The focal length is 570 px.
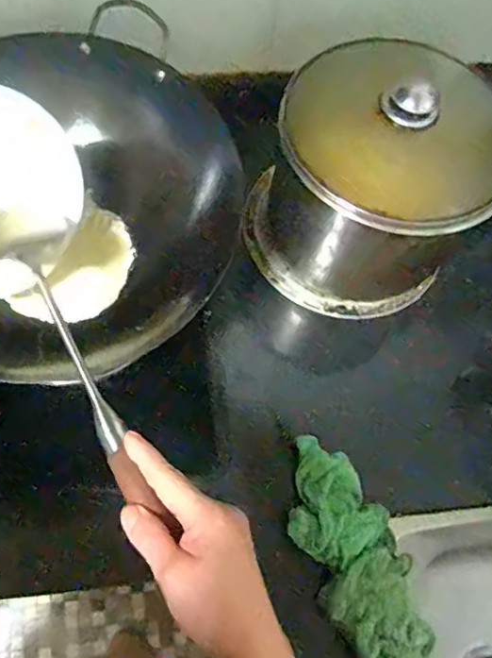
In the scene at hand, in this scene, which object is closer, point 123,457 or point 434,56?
point 123,457

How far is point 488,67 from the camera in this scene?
78.2 centimetres

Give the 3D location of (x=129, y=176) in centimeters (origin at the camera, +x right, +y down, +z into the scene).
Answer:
(-12.7, -16.3, 61.6)

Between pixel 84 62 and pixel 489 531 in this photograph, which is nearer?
pixel 84 62

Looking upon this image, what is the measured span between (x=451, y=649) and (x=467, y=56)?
751 mm

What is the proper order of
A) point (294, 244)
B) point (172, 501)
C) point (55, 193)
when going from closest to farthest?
point (172, 501)
point (55, 193)
point (294, 244)

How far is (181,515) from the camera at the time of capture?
0.347 meters

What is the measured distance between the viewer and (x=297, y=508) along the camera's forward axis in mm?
554

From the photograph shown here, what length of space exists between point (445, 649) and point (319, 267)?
0.518m

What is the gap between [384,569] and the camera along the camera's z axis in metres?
0.529

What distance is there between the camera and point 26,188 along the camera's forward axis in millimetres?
486

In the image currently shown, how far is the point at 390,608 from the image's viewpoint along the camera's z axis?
513 millimetres

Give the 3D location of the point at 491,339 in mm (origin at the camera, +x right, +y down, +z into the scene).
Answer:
(304, 16, 744)

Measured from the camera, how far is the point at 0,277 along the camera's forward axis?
1.668 ft

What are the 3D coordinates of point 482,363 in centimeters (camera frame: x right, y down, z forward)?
(29.4, 4.7, 74.2)

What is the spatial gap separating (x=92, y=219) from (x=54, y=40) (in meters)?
0.173

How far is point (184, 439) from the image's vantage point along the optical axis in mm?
581

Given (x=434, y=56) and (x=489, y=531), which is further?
(x=489, y=531)

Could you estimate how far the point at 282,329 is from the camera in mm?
842

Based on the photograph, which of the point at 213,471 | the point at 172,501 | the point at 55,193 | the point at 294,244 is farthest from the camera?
the point at 294,244

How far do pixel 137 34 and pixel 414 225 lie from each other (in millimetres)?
329

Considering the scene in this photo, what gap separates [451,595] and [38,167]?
0.695m

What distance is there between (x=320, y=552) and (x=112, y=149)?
0.460 meters
